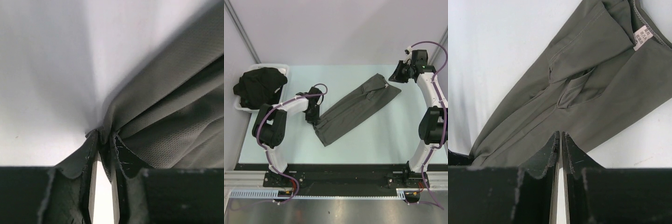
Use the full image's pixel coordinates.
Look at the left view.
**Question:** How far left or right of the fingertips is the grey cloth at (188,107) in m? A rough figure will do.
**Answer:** right: 0.06 m

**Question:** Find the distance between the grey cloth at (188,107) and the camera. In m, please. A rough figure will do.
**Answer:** about 0.13 m

